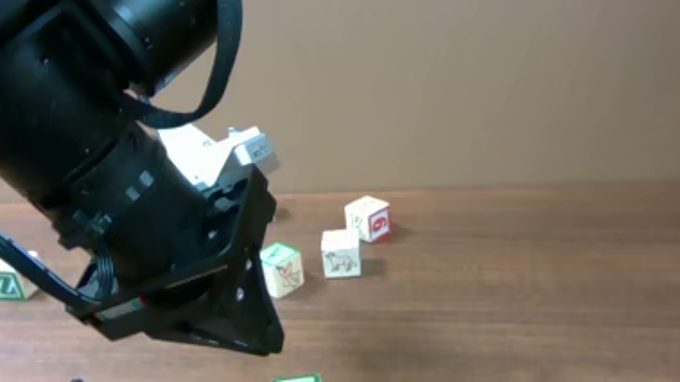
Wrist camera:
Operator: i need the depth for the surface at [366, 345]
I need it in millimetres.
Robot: 401 mm
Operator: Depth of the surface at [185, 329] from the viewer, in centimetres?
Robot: 28.9 cm
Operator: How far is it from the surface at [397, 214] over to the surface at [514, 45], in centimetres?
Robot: 20.3 cm
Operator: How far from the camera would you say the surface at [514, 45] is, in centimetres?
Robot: 57.1 cm
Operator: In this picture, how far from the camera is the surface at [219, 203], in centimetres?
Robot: 28.3 cm
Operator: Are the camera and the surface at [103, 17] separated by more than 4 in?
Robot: yes
